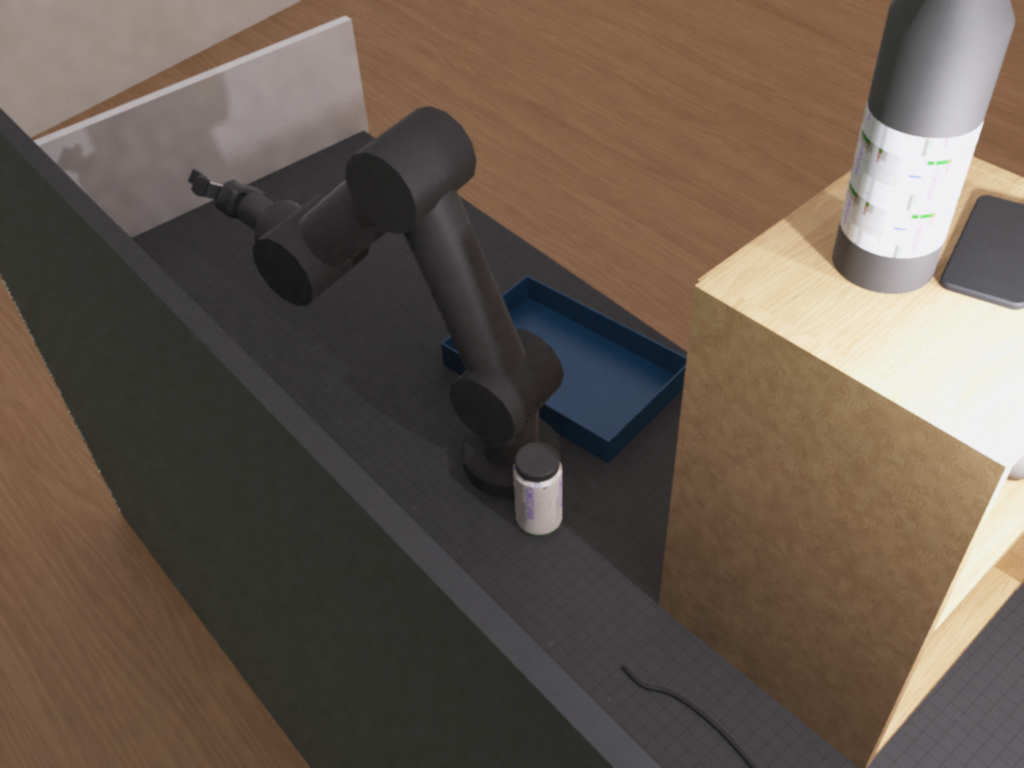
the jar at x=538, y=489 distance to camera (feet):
4.2
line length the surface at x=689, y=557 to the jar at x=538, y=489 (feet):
0.7
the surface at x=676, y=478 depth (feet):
3.6
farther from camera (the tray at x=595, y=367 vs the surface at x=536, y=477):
tray at x=595, y=367
